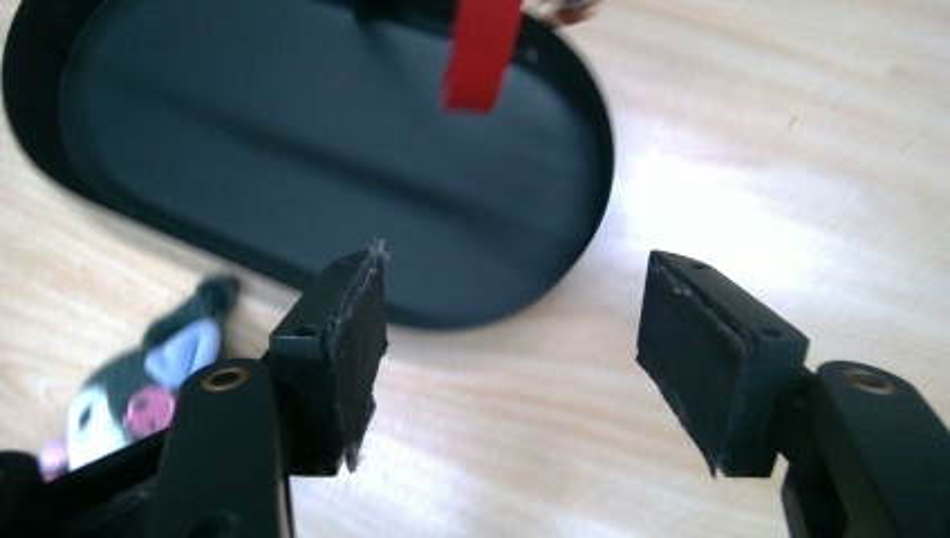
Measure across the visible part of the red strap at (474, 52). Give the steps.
True span ≈ 1.7 cm
Edge pixels: (454, 49), (509, 59)
Apparent span = √((509 - 454)² + (59 - 49)²) = 56 px
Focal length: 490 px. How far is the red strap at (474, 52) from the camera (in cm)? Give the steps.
Distance from the camera = focal length × true span / apparent span = 490 × 1.7 / 56 = 14.9 cm
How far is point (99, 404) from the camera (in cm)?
18.7
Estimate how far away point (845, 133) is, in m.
0.23
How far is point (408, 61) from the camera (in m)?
0.25
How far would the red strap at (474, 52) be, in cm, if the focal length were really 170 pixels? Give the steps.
Distance from the camera = focal length × true span / apparent span = 170 × 1.7 / 56 = 5.2 cm
